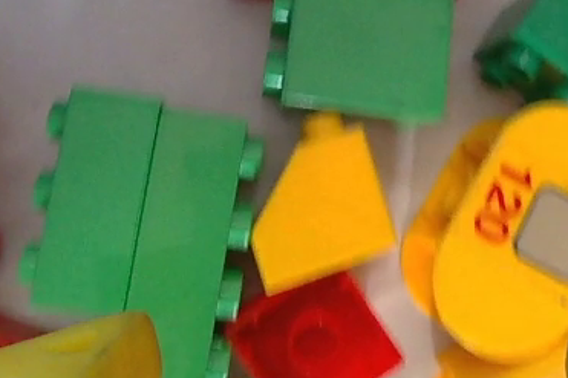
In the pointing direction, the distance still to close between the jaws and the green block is 6.6 centimetres.
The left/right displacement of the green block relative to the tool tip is 0.2 centimetres to the right.
